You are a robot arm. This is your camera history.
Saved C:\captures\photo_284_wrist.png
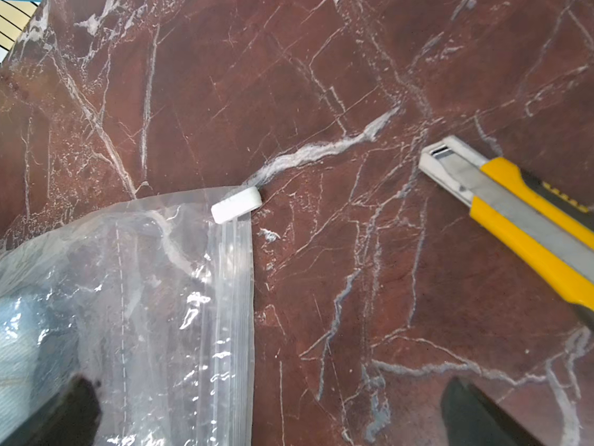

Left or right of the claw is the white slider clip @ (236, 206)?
Left
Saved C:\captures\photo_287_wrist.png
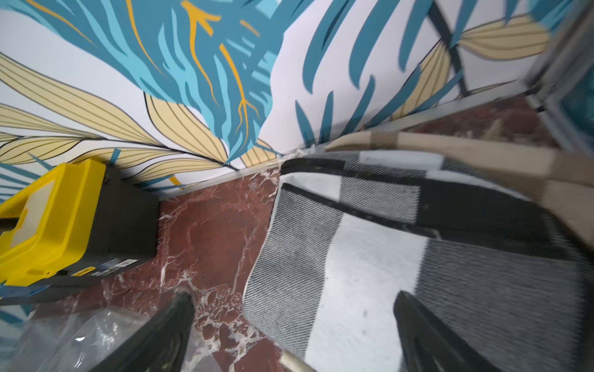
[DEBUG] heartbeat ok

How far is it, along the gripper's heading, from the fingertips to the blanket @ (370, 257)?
76 millimeters
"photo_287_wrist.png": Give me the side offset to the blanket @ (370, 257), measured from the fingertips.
68 millimeters right
